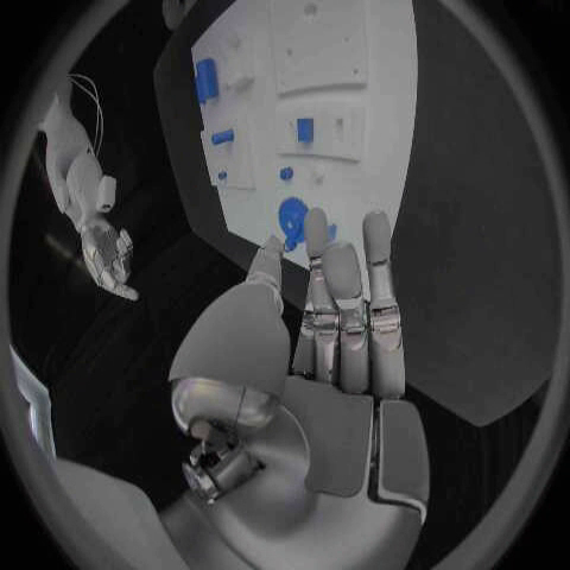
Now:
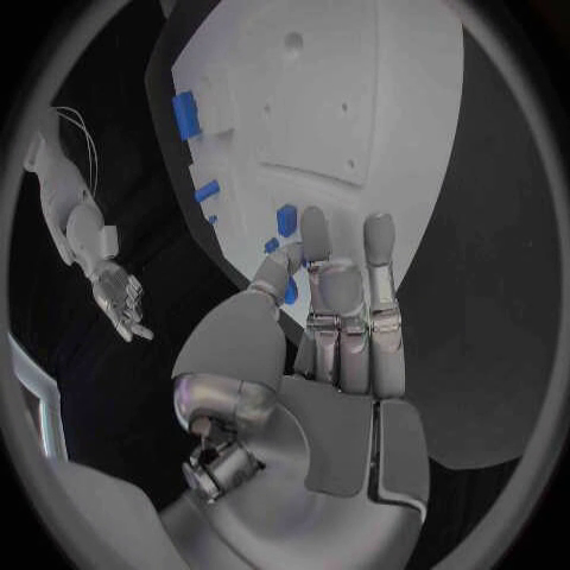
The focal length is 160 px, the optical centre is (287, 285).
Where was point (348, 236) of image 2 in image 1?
[359, 130]
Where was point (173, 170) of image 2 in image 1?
[178, 154]
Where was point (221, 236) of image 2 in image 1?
[227, 202]
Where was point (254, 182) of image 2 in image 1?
[271, 117]
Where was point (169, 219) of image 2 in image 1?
[166, 224]
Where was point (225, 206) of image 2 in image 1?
[236, 157]
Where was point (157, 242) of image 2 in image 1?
[154, 248]
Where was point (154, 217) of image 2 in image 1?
[152, 222]
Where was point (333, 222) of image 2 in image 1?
[345, 121]
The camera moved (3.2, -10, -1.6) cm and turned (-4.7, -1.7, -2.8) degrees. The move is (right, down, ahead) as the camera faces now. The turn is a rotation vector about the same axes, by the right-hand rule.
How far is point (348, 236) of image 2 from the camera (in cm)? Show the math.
Same point in image 1: (359, 130)
Lens distortion: too large to triangulate
Depth ≈ 12.8 cm
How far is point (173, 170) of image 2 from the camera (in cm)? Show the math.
Same point in image 1: (178, 154)
Lens distortion: too large to triangulate
Depth ≈ 38.3 cm
